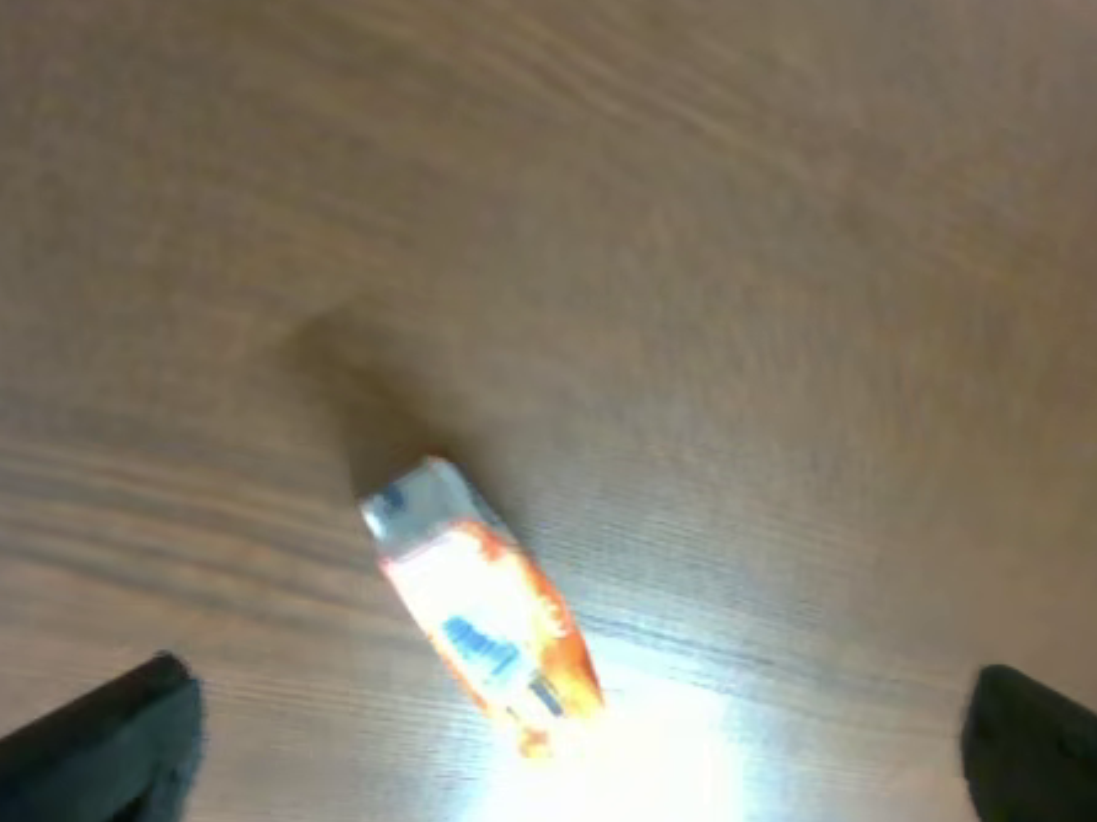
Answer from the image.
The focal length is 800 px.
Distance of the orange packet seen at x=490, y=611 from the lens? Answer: 19.1cm
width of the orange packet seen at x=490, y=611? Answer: 3.0cm
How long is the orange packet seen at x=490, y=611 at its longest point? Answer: 8.0cm
